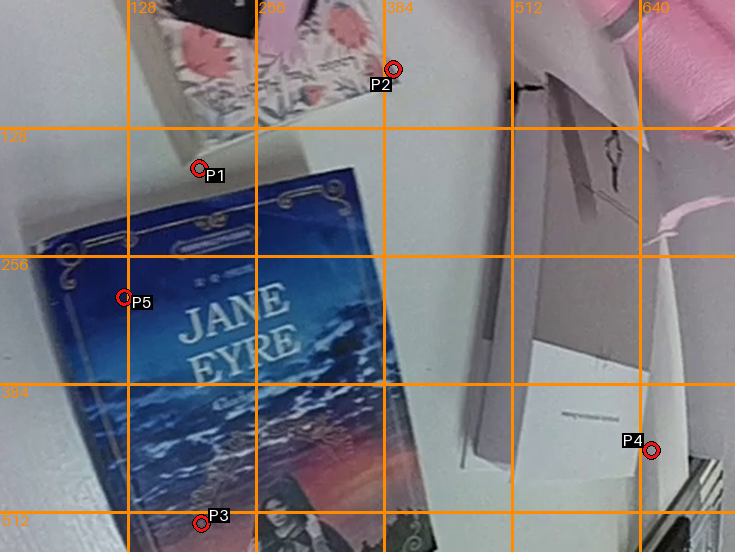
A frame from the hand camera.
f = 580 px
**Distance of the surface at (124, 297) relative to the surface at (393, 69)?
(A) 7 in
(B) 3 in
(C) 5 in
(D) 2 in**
A

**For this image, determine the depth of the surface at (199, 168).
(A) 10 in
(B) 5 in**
A

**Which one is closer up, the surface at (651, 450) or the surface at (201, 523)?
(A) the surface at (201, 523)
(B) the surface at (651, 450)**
A

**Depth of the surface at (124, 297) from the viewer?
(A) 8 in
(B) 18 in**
A

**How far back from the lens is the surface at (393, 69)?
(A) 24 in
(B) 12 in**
B

